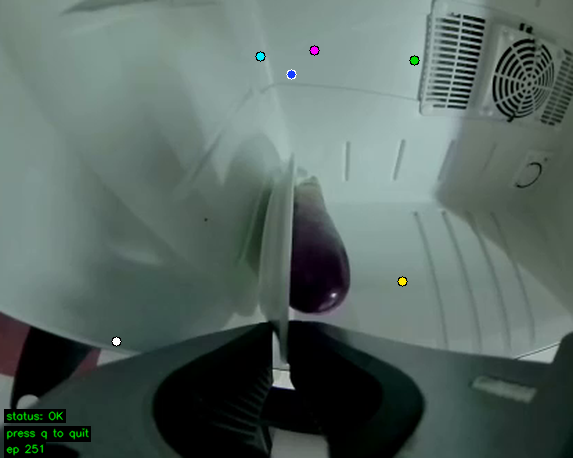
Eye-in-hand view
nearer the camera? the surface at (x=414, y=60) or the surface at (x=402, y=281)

The surface at (x=414, y=60) is closest.

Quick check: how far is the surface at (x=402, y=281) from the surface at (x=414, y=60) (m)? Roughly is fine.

Roughly 0.22m.

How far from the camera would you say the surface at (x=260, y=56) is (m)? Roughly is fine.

I'd say 0.14m.

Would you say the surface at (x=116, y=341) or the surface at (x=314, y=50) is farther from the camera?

The surface at (x=314, y=50).

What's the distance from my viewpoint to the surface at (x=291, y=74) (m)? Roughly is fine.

0.16m from the camera.

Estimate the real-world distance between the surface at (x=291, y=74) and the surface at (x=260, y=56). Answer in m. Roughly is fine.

Around 0.03m, point to point.

